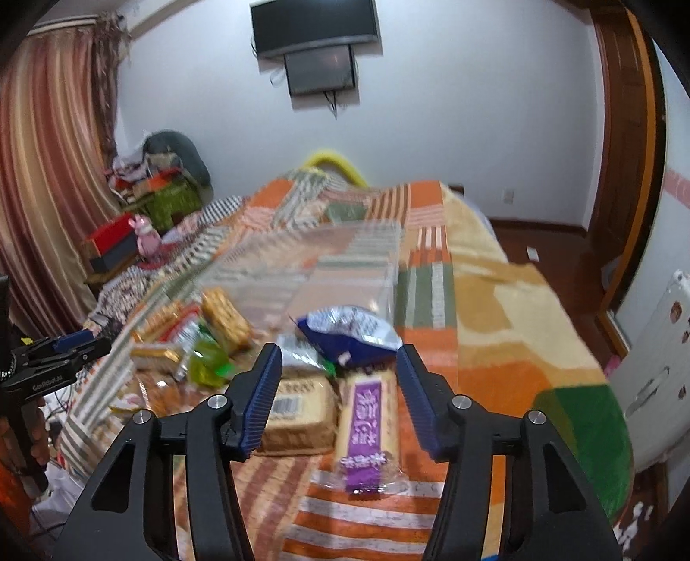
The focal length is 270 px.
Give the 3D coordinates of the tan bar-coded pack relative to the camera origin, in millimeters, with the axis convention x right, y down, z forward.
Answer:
(-30, 92, 183)
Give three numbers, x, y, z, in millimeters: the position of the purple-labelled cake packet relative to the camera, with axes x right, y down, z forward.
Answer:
(22, 97, 171)
